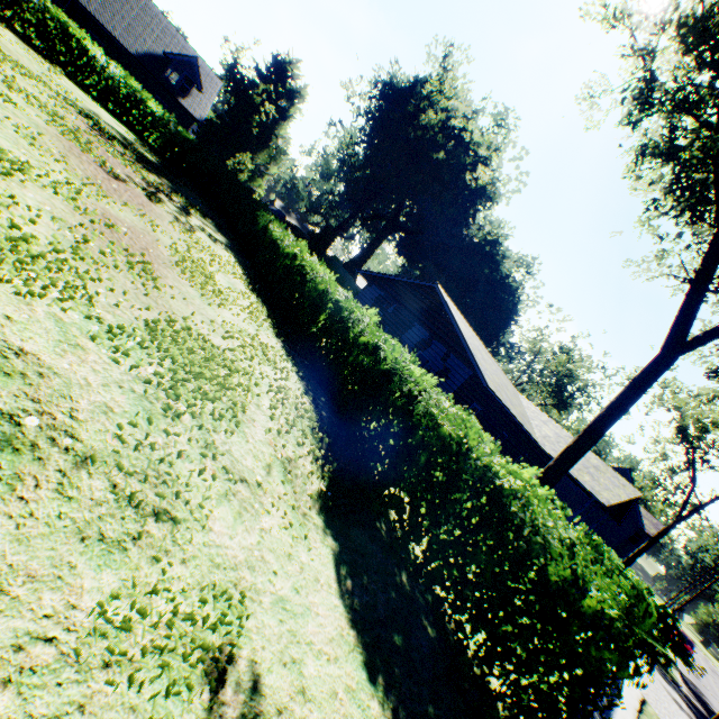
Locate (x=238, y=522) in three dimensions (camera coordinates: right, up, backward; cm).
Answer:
(-159, -215, -473)

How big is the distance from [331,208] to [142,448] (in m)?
80.0

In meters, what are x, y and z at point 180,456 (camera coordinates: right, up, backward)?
(-2.15, -1.17, -4.32)

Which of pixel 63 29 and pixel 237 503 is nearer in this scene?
pixel 237 503

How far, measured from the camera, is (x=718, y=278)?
12000 millimetres

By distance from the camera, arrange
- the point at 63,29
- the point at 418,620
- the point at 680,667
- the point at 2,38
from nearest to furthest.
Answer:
1. the point at 418,620
2. the point at 2,38
3. the point at 63,29
4. the point at 680,667

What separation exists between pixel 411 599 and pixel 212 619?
14.7 ft

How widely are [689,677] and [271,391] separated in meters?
40.0

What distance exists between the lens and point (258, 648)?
3.94m

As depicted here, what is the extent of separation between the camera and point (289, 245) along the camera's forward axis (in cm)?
1566

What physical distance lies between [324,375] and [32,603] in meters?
7.87

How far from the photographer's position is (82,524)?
3.31m

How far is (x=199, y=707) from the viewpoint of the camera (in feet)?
10.3

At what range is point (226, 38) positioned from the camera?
2109 inches

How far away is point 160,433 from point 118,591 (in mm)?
1623

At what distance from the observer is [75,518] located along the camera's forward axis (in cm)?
329

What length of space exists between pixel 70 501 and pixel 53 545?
36 cm

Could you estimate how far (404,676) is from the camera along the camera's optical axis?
17.2 feet

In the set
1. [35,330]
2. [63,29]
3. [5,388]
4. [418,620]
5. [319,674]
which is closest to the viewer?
[5,388]

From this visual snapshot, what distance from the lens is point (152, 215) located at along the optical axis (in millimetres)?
10938

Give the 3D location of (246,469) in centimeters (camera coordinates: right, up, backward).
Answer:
(-169, -164, -538)

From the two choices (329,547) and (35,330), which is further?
(329,547)

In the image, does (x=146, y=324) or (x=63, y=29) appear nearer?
(x=146, y=324)
